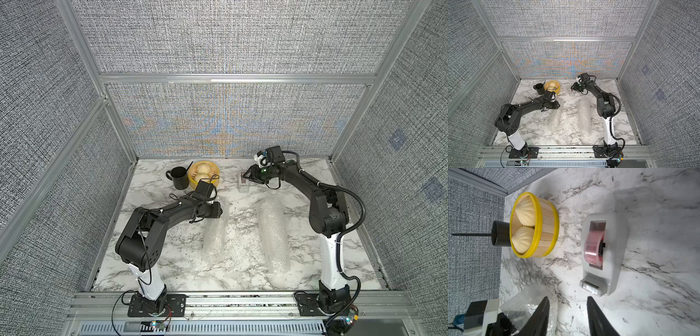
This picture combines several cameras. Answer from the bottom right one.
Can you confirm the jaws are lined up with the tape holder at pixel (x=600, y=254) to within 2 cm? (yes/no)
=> No.
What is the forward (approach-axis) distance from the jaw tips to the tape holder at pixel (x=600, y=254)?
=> Around 5.1 cm.
